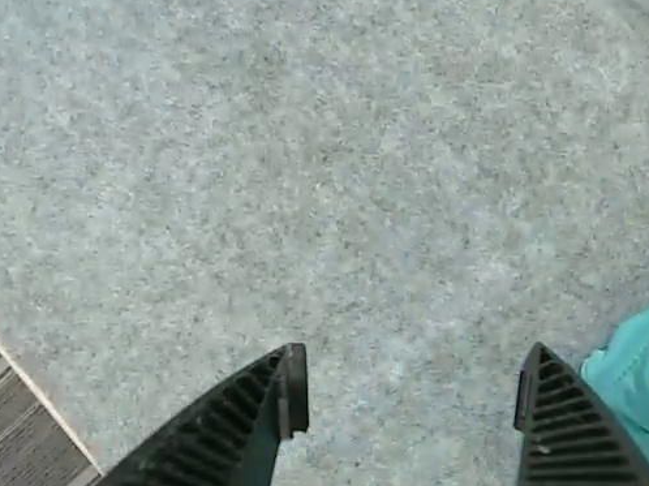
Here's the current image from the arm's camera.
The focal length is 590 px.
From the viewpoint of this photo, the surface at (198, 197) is 26.6 centimeters away.
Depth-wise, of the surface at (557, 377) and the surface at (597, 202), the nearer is the surface at (557, 377).
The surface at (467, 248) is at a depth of 25.5 centimeters.
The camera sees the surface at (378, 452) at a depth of 25.4 centimeters.
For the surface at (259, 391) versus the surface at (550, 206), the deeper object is the surface at (550, 206).
